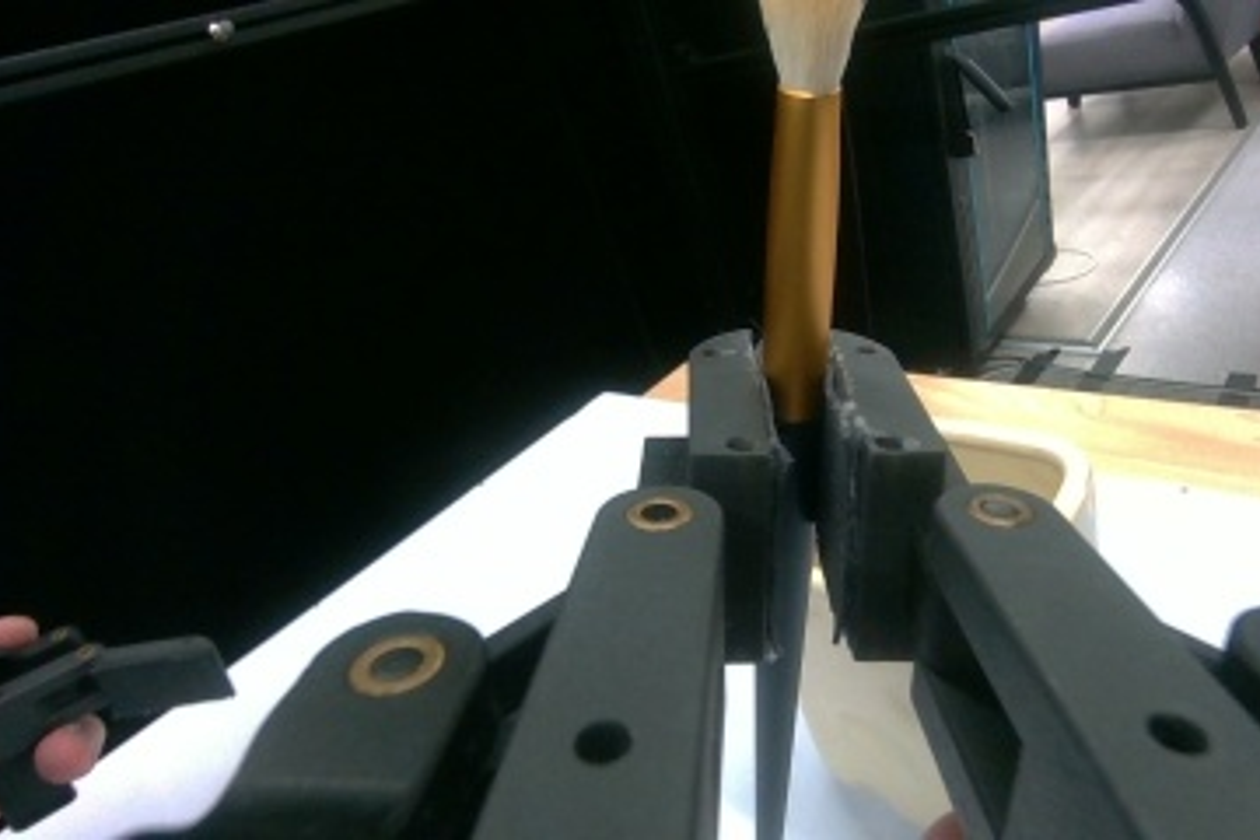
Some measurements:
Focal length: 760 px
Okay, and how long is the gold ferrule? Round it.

~4 cm

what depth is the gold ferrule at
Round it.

~9 cm

